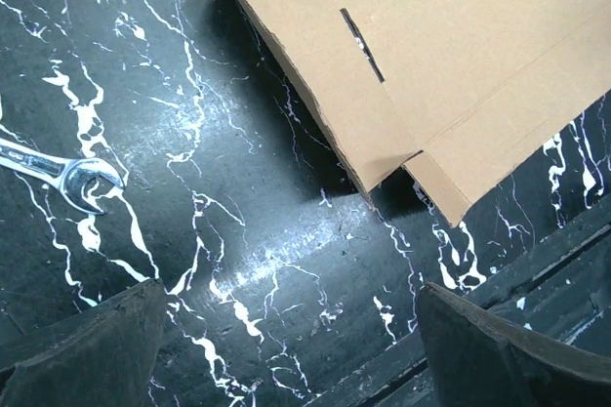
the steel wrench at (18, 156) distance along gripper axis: 11 centimetres
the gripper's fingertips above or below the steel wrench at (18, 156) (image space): below
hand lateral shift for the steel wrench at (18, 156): left: 16 centimetres
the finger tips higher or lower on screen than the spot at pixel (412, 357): higher
